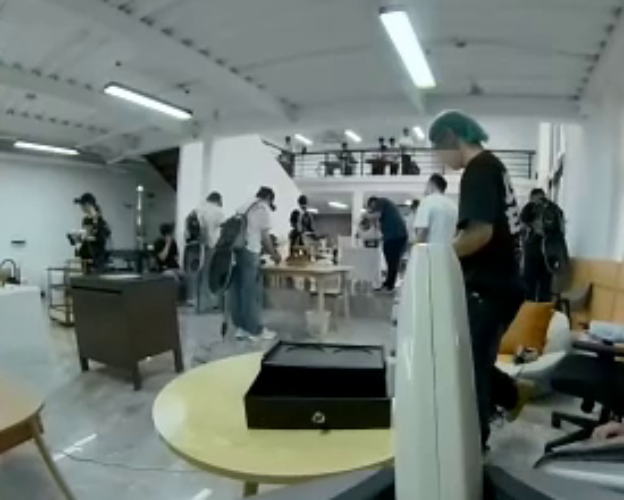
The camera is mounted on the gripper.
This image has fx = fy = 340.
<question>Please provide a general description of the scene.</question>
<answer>The photo shows a spacious indoor room with white walls, ceiling lights and an upper level behind a railing. Several people are standing around the room, some of them near a table in the middle. In the foreground, a black box rests on a round yellowish table, beside a tall pale object.</answer>
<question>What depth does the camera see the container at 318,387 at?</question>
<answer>2.3 ft.</answer>
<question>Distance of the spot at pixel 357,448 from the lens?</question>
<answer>1.6 ft.</answer>
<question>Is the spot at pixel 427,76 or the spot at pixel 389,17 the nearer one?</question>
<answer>The spot at pixel 389,17.</answer>
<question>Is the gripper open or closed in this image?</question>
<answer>It cannot be determined clearly.</answer>
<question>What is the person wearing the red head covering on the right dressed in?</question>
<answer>The head covering is green rather than red, and the person is wearing a black short-sleeved top and dark trousers.</answer>
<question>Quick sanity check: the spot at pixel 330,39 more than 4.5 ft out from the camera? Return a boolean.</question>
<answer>True</answer>
